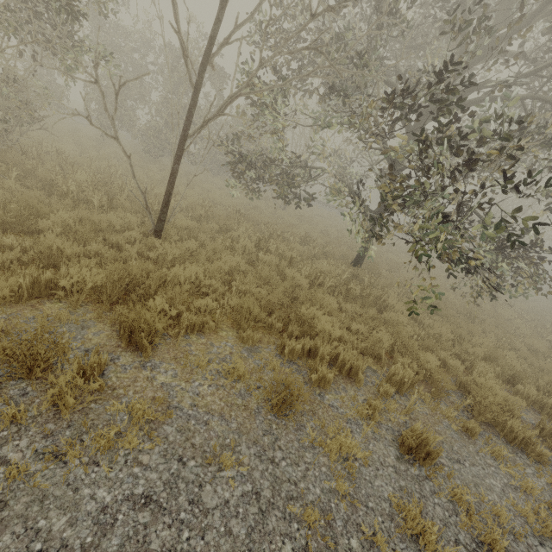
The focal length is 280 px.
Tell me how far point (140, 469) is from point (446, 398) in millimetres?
5507

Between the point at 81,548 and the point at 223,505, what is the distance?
3.52 ft

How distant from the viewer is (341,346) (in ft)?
18.3

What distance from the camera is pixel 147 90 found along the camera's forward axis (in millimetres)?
15461

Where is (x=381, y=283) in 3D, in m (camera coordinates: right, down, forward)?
(3.78, 0.26, 9.88)

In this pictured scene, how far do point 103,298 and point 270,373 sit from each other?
9.28 ft

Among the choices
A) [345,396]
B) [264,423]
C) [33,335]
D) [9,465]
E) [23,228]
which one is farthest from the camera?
[23,228]

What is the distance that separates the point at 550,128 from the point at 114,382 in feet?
22.6

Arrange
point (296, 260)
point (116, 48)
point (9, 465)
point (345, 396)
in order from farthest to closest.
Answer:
point (116, 48), point (296, 260), point (345, 396), point (9, 465)

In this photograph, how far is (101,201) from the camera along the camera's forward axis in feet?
23.1

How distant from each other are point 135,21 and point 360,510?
20277 mm

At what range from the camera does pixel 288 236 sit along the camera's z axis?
1111 centimetres

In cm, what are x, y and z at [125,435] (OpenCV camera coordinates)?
(-149, 158, 273)

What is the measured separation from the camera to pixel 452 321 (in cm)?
906

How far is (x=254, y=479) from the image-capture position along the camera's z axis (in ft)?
9.24

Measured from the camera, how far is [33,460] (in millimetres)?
2309

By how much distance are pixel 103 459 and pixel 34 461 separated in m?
0.51

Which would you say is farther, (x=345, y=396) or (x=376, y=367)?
(x=376, y=367)

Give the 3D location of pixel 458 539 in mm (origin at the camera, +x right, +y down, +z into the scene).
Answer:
(2000, 2888, 3025)

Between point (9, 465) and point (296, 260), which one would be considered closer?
point (9, 465)

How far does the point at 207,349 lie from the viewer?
4.26 m

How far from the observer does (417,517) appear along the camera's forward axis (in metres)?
2.89

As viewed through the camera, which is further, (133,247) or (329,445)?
(133,247)
